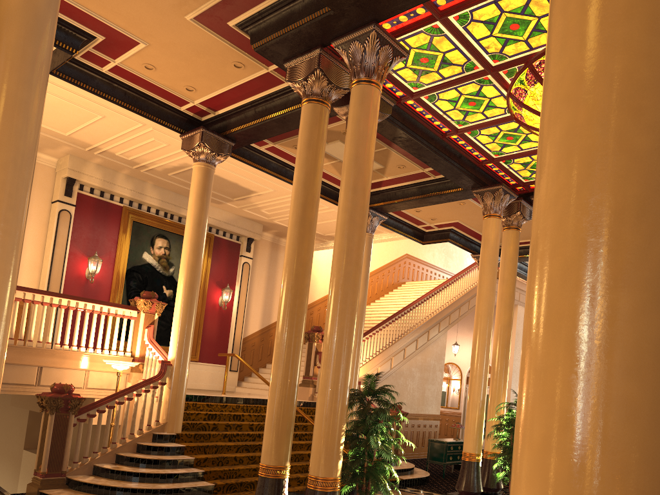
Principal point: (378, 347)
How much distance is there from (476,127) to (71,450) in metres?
9.68

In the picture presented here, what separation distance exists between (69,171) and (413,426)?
10.9m

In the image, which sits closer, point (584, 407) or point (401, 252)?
point (584, 407)

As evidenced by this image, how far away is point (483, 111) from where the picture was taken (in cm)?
840

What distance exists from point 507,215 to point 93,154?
344 inches

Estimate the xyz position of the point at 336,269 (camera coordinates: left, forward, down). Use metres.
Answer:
(0.43, 6.22, -0.86)

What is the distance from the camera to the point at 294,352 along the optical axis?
6.67 m

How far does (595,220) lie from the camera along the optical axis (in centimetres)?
100

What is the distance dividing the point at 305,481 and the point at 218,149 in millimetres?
5775

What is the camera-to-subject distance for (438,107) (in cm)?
840

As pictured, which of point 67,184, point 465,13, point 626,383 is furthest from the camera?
point 67,184

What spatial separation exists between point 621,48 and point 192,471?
26.9 feet

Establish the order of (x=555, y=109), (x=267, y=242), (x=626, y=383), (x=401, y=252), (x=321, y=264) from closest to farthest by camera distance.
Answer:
(x=626, y=383) → (x=555, y=109) → (x=267, y=242) → (x=321, y=264) → (x=401, y=252)

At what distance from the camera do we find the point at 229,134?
9.31 m

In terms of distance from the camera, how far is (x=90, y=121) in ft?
33.5

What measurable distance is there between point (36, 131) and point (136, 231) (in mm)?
10404

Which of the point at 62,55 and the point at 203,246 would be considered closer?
the point at 62,55

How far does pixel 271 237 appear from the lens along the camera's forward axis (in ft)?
55.7

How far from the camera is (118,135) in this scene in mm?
10687

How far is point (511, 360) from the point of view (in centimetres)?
2165

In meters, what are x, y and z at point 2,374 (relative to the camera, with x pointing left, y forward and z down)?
(2.44, 3.68, 0.18)

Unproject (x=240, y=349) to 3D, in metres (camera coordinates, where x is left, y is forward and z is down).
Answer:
(3.78, 15.79, 0.07)

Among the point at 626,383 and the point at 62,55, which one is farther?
the point at 62,55
